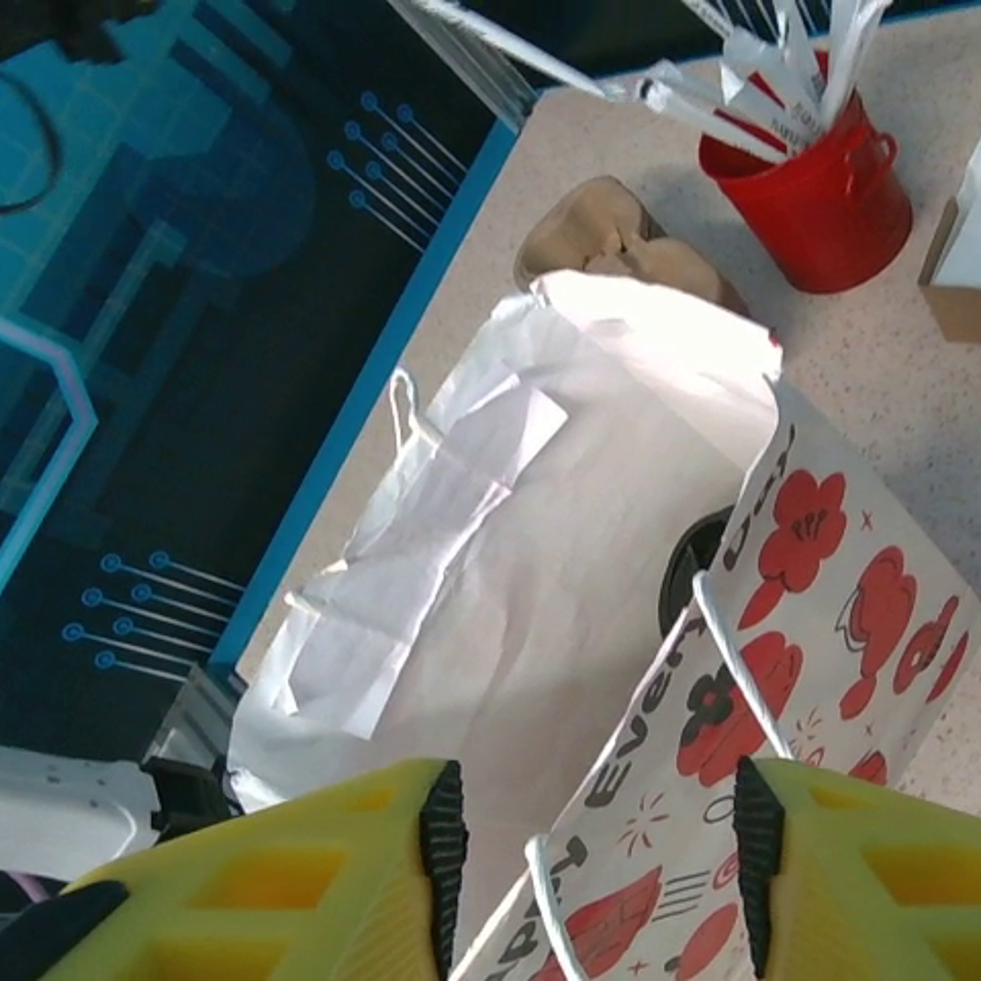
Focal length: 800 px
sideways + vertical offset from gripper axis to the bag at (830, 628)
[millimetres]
81 mm to the right, 87 mm down.

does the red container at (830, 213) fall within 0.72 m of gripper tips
Yes.

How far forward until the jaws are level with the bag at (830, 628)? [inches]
Roughly 6.1 in.

